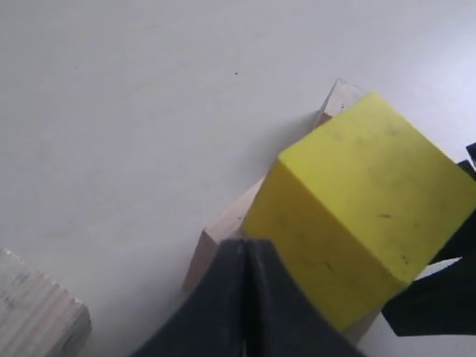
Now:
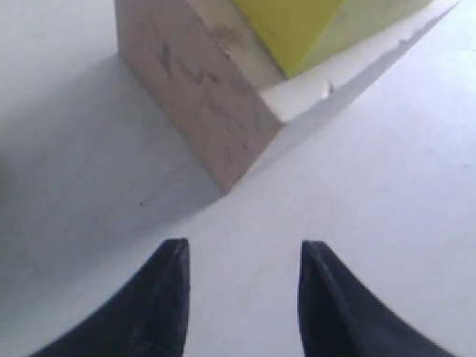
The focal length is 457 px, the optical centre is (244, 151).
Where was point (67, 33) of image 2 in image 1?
[139, 235]
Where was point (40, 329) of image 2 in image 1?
out of view
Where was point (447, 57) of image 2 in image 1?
hidden
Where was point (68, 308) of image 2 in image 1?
out of view
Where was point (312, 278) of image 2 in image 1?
on the gripper
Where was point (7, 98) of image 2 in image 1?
[100, 290]
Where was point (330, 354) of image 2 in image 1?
on the gripper
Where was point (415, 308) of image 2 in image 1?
out of view
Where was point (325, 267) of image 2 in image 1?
on the gripper
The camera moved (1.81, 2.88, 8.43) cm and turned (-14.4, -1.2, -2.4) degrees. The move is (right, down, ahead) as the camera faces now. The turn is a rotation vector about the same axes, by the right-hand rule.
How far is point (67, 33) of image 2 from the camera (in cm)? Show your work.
Match in image 1: (139, 235)
Lens distortion: small
Corrected for the turn = (139, 235) rotated by (14.4, 1.2, 2.4) degrees = (149, 115)
Disparity in x = 149 − 67 = 82 px
Pixels from centre = 149 − 244 = -95 px
Depth = (focal length × move right − pixels from centre × move ahead) ÷ disparity = (457 × 1.81 − (-95) × 8.43) ÷ 82 = (827.17 − (-800.85)) ÷ 82 = 1628.02 ÷ 82 = 19.9 cm
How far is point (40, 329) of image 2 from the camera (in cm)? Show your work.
Match in image 1: out of view, so can't triangulate
Depth by eye ≈ 16.4 cm
